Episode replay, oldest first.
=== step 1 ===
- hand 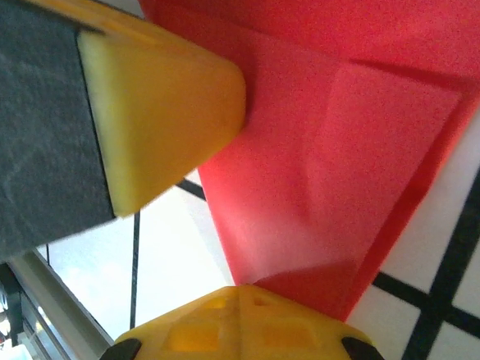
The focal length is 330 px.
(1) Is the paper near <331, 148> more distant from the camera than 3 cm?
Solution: yes
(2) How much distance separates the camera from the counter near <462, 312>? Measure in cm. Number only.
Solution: 6.0
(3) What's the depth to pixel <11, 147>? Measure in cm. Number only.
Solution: 5.4
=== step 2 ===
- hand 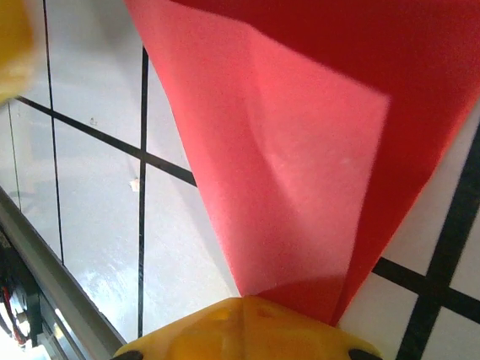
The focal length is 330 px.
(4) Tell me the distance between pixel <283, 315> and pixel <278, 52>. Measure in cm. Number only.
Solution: 5.8
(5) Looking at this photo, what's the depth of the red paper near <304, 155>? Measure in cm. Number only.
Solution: 7.0
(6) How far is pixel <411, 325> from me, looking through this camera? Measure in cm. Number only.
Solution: 6.3
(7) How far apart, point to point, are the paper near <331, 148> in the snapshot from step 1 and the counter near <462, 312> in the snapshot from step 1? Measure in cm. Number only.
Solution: 3.9
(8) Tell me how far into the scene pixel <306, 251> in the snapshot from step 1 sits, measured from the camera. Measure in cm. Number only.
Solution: 7.7
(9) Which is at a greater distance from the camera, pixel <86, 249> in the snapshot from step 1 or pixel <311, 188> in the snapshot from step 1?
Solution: pixel <86, 249> in the snapshot from step 1
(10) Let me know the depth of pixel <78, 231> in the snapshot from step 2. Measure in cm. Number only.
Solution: 18.7
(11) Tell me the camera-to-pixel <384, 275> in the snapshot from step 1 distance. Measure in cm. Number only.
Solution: 6.8
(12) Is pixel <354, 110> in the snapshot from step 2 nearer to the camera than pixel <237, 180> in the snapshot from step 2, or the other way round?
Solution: pixel <354, 110> in the snapshot from step 2
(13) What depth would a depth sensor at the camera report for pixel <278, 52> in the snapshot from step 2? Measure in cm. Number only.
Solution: 6.9
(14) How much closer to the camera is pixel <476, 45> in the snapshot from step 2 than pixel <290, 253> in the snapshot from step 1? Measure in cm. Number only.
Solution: 3.1
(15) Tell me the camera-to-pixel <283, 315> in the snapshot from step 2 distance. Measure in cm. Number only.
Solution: 7.6
